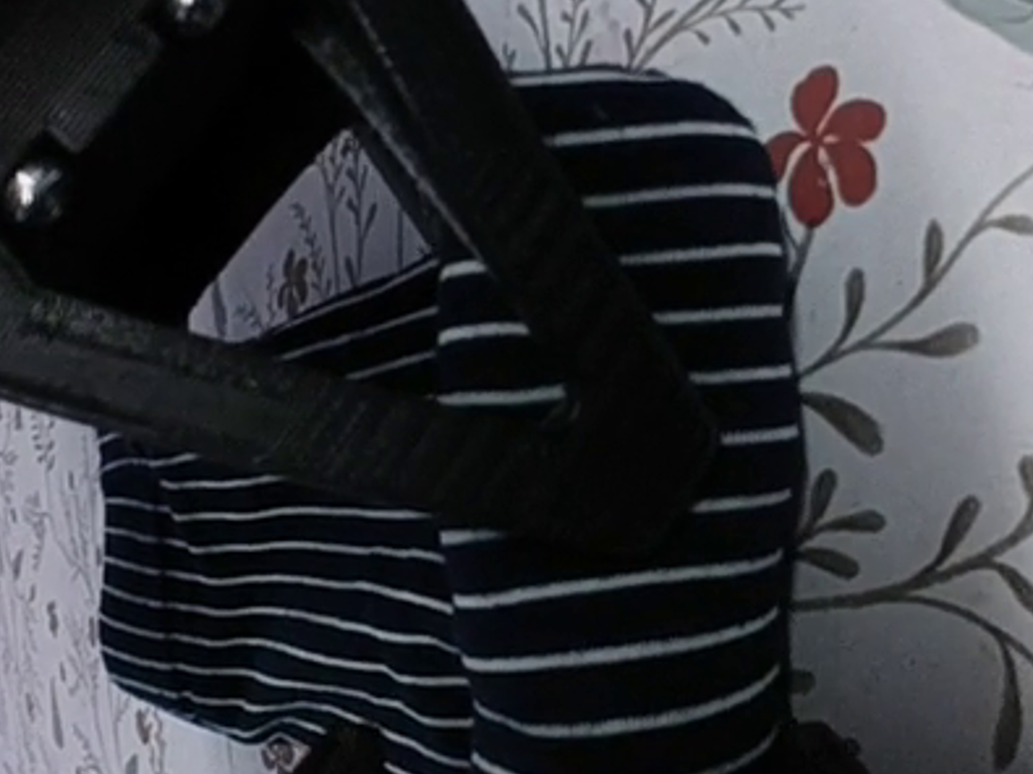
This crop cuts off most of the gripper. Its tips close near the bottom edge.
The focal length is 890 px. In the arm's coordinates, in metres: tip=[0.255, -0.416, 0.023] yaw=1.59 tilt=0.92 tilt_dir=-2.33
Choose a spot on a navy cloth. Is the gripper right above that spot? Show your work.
Navy cloth: at (579, 699)
Going straight down, the gripper lands at: (579, 764)
Offset right in the picture ≈ 0.009 m
Offset up in the picture ≈ 0.012 m
Picture right, in the arm's axes = (cos(yaw), sin(yaw)) = (cos(1.59), sin(1.59)) = (-0.019, 1.000)
Picture up, in the arm's axes = (-sin(yaw), cos(yaw)) = (-1.000, -0.019)
Move = offset right × picture right + offset up × picture up = 0.009 × (-0.019, 1.000) + 0.012 × (-1.000, -0.019) = (-0.012, 0.009) m
Goal = tip + move = (0.255, -0.416) + (-0.012, 0.009) = (0.243, -0.407) m
Length of the move = √((-0.012)² + 0.009²) = 0.015 m
Lined up (within 0.02 m)? 0.015 < 0.02, so yes
